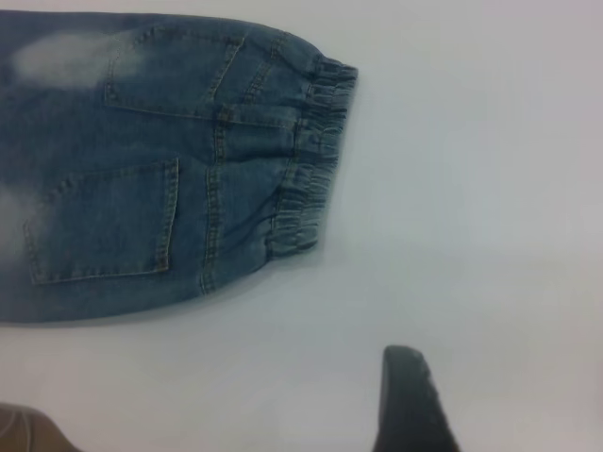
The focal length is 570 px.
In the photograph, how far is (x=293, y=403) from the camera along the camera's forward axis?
40.0 centimetres

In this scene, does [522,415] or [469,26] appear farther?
[469,26]

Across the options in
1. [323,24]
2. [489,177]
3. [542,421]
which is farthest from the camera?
[323,24]

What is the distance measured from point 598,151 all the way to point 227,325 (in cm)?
34.1

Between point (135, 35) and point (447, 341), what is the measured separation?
44.5cm

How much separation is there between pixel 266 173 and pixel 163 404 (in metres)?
0.202

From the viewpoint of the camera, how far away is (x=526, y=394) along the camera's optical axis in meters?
0.390

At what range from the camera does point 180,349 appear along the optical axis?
0.430 meters

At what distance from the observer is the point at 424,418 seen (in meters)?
0.094

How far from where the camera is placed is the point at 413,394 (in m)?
0.101

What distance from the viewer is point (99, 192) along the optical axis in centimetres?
50.7

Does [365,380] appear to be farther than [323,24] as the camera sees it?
No

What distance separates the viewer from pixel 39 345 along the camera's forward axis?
0.442m

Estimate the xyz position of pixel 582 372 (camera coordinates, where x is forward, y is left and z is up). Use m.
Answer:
(0.395, -0.191, -0.100)

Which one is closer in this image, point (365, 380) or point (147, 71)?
point (365, 380)

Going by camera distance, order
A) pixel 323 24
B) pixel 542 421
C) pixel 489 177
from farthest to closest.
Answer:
pixel 323 24 > pixel 489 177 > pixel 542 421

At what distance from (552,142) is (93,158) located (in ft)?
1.336

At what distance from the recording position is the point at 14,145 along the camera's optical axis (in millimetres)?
549

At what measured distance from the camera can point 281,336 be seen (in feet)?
1.404

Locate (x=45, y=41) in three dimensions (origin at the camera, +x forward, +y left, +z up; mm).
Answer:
(626, 276, 200)

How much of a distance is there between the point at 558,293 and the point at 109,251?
35.0 centimetres

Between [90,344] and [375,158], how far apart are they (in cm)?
28.0

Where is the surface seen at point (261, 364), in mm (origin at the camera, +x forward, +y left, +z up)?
(418, 29, -101)
